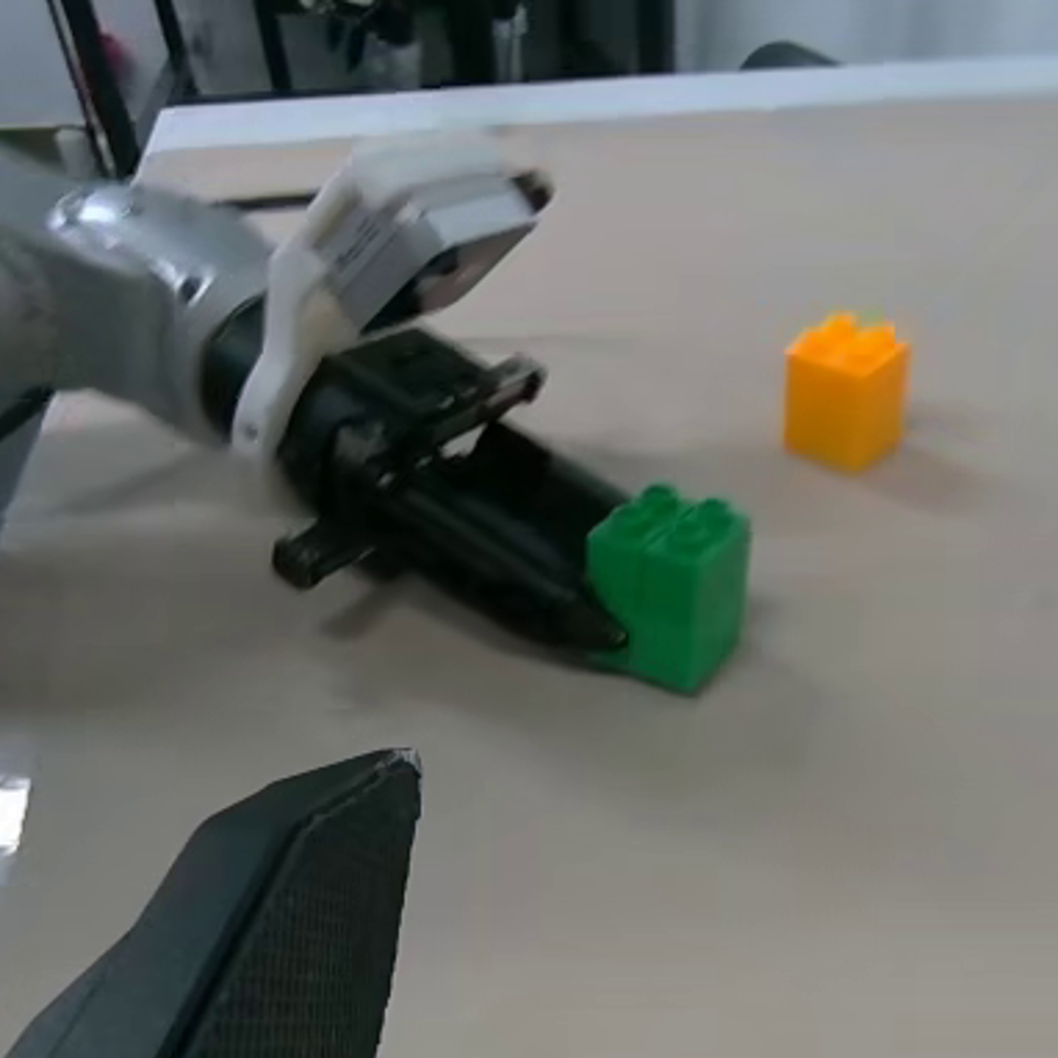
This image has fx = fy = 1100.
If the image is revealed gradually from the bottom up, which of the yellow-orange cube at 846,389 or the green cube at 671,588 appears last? the yellow-orange cube
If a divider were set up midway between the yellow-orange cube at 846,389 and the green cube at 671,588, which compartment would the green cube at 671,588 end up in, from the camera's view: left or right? left
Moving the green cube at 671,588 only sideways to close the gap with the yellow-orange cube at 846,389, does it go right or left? right
